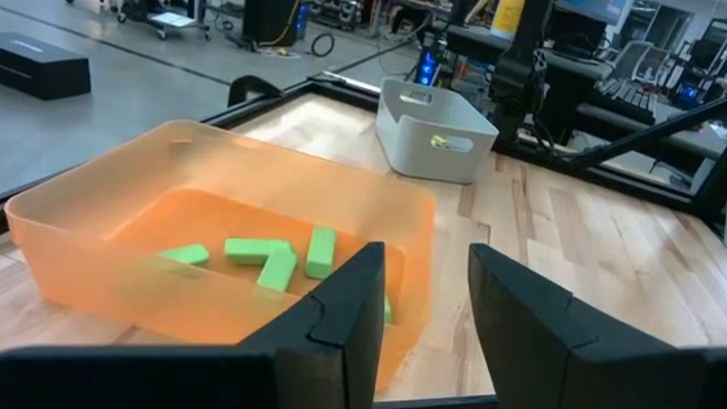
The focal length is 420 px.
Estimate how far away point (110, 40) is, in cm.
262.8
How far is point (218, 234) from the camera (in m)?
0.345
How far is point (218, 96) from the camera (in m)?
2.366
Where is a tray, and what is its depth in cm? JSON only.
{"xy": [140, 229], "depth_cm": 32.6}
